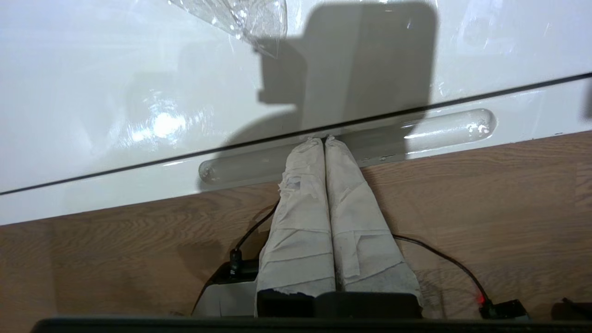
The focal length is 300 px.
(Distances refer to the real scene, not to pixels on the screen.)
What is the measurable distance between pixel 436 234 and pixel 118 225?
38.97 inches

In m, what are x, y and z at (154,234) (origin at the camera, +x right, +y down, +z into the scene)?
(-0.473, 0.220, 0.977)

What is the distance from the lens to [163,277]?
103.3 cm

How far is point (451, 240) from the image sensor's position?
0.790 meters

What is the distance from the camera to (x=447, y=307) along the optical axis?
86.6 centimetres

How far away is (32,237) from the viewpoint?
1.110 meters

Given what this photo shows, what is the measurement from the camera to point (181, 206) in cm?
90.4

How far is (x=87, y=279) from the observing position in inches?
44.42

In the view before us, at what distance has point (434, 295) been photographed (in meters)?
0.864

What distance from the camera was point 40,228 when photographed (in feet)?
3.524

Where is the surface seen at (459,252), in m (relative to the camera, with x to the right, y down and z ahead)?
(0.431, 0.228, 0.797)

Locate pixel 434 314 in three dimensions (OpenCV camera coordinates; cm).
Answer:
(39.5, 42.8, 86.4)

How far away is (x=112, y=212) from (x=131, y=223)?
6.8 centimetres

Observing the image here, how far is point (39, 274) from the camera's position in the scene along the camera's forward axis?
1183mm
